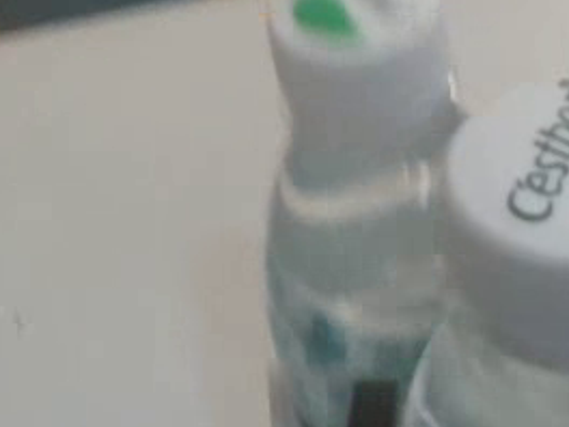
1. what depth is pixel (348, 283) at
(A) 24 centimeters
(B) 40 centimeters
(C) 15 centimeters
A
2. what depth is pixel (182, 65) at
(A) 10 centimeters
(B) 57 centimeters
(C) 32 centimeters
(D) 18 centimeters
B
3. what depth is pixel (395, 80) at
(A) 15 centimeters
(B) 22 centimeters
B
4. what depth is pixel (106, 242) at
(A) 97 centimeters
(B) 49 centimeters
B
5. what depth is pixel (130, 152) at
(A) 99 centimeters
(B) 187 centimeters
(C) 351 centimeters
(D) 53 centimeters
D
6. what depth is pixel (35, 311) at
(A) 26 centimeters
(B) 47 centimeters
B
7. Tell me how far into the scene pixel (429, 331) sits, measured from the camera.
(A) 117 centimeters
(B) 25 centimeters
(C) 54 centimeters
B
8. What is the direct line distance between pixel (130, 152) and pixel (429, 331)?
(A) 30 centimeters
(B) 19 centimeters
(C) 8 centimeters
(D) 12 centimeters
A
